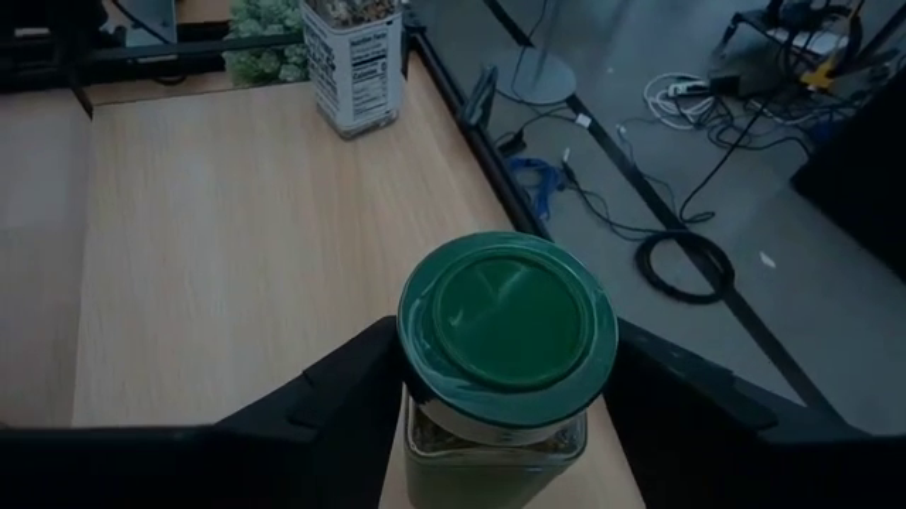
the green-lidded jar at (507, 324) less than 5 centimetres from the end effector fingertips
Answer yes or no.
yes
